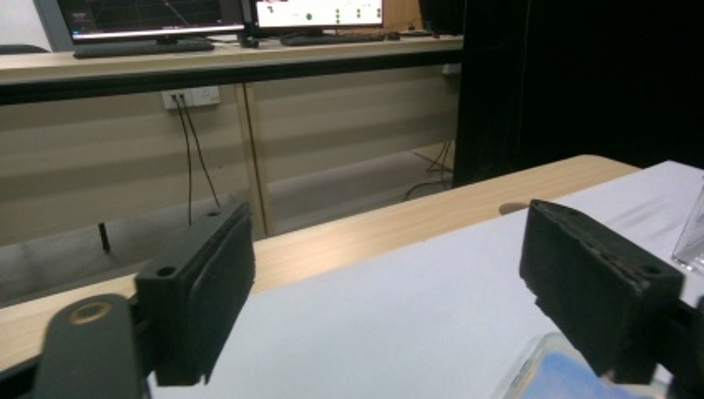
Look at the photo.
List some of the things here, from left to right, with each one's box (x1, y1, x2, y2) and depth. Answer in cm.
- computer monitor: [58, 0, 244, 45], 128.0 cm
- black keyboard: [73, 42, 214, 58], 134.3 cm
- white power socket: [161, 86, 221, 110], 118.7 cm
- black keyboard: [281, 33, 385, 47], 152.0 cm
- white power socket: [442, 63, 462, 76], 168.2 cm

